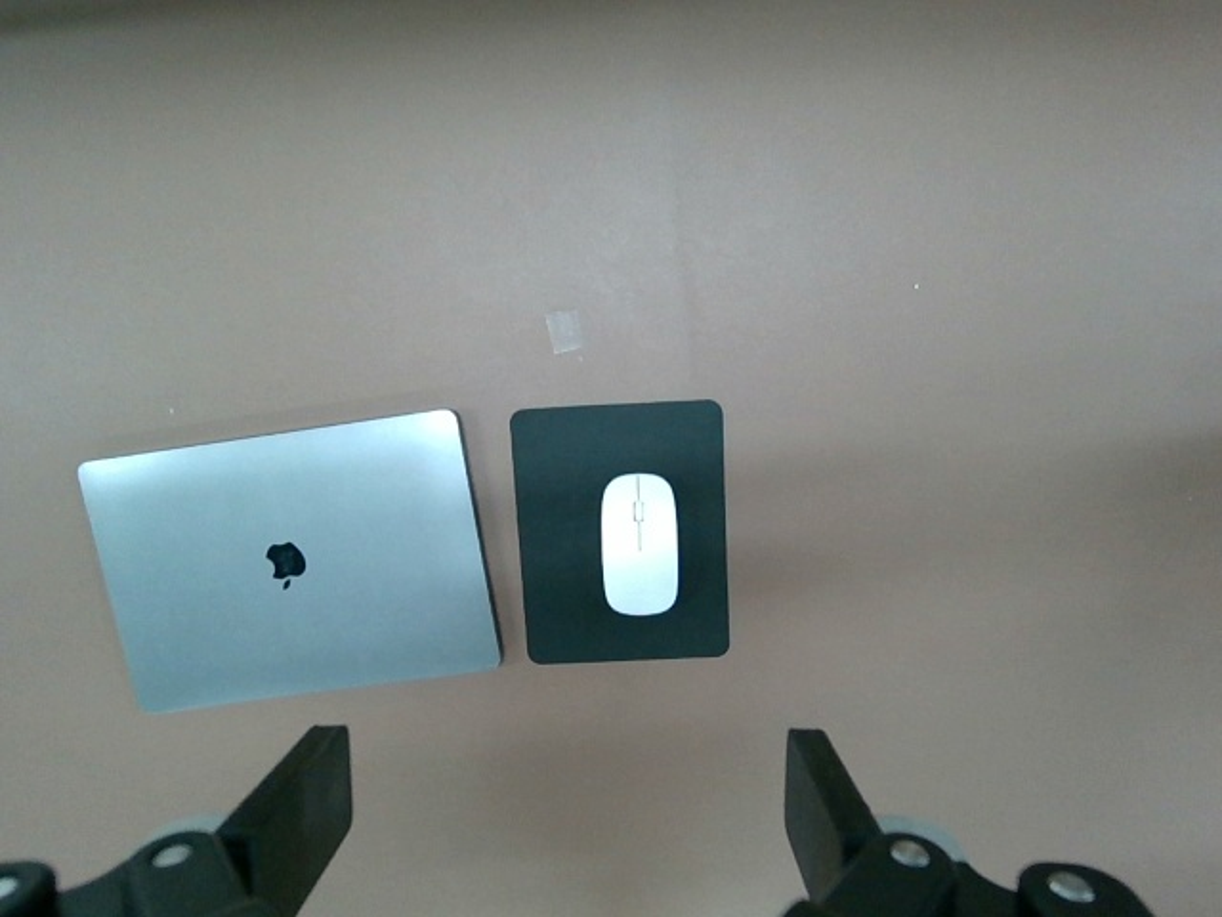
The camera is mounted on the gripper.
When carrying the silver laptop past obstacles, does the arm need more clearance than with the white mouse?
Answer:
yes
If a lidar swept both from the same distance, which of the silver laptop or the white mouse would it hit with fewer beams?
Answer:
the white mouse
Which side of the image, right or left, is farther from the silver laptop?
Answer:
right
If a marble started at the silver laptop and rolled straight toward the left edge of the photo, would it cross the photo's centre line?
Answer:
no
